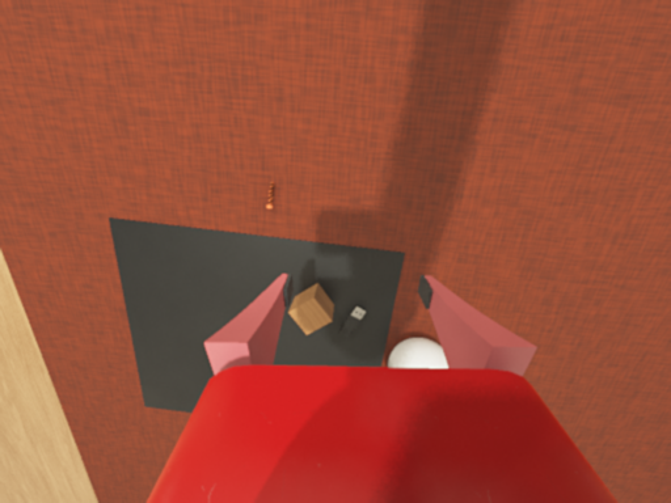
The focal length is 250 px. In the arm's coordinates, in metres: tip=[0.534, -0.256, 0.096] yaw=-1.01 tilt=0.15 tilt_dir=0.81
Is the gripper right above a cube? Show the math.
Cube: at (312, 309)
Where the gripper would land: (353, 238)
Error right in the image ~ -0.038 m
Error up in the image ~ -0.065 m
Image right, in the arm's axes = (cos(yaw), sin(yaw)) = (cos(-1.01), sin(-1.01)) = (0.532, -0.847)
Image up, in the arm's axes = (-sin(yaw), cos(yaw)) = (0.847, 0.532)
Move = error right * image right + error up * image up = -0.038 * (0.532, -0.847) + (-0.065) * (0.847, 0.532) = (-0.075, -0.002) m
New position = tip + move = (0.534, -0.256) + (-0.075, -0.002) = (0.459, -0.258) m
Length of the move = sqrt((-0.075)**2 + (-0.002)**2) = 0.075 m
Lined up (within 0.02 m)? 0.075 >= 0.02, so no
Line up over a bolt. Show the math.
Bolt: at (270, 195)
Where the gripper would land: (353, 238)
Error right in the image ~ -0.080 m
Error up in the image ~ 0.041 m
Image right, in the arm's axes = (cos(yaw), sin(yaw)) = (cos(-1.01), sin(-1.01)) = (0.532, -0.847)
Image up, in the arm's axes = (-sin(yaw), cos(yaw)) = (0.847, 0.532)
Move = error right * image right + error up * image up = -0.080 * (0.532, -0.847) + 0.041 * (0.847, 0.532) = (-0.008, 0.090) m
New position = tip + move = (0.534, -0.256) + (-0.008, 0.090) = (0.526, -0.166) m
Length of the move = sqrt((-0.008)**2 + 0.090**2) = 0.090 m
Already lined up (within 0.02 m)? 0.090 >= 0.02, so no
